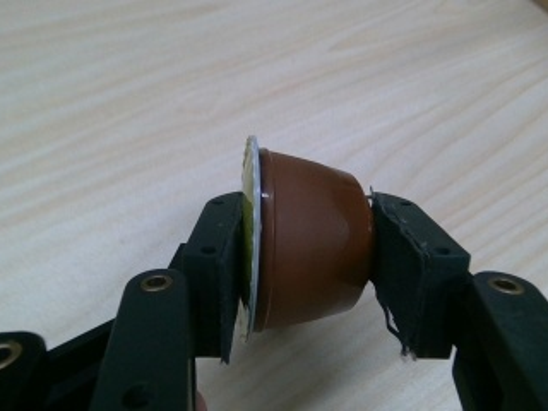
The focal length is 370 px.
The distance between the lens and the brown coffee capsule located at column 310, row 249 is 0.086m.
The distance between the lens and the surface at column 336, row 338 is 0.128m.
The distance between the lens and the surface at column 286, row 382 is 0.121m.
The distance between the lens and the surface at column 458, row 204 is 0.155m.
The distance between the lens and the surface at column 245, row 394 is 0.119m.
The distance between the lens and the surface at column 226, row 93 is 0.177m.
